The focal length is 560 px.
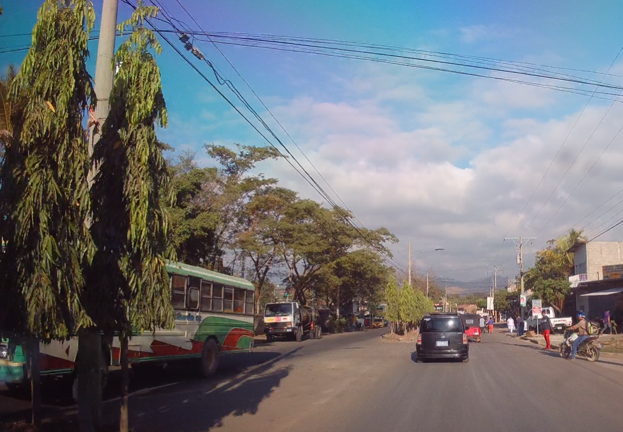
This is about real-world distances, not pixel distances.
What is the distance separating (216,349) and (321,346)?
1446 centimetres

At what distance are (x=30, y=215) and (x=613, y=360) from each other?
19814 mm

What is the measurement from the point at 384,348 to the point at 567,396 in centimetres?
1610

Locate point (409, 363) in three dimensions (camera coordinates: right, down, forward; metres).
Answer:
(3.30, 5.00, 18.91)

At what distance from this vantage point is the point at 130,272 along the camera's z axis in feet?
20.4

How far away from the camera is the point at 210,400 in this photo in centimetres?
1148

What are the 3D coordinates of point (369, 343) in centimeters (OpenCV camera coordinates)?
(330, 731, 3207)

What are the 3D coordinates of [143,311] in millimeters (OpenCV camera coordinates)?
(-1932, 1098, 6406)

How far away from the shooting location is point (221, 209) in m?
30.6

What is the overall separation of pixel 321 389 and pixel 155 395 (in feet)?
12.1

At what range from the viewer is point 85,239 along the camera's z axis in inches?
231

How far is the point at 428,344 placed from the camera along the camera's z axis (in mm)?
18648

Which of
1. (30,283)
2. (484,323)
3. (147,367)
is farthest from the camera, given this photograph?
(484,323)

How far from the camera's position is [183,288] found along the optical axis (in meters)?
14.1

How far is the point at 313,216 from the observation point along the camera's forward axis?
39.3 metres

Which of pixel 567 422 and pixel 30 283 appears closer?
pixel 30 283

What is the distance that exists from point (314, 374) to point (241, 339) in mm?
3171

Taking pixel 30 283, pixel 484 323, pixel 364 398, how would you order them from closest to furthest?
1. pixel 30 283
2. pixel 364 398
3. pixel 484 323

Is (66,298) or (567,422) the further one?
(567,422)

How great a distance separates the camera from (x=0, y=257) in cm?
535

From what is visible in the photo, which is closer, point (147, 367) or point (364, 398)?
point (364, 398)

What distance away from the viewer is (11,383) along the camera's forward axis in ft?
29.8

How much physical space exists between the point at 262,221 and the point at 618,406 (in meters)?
27.8
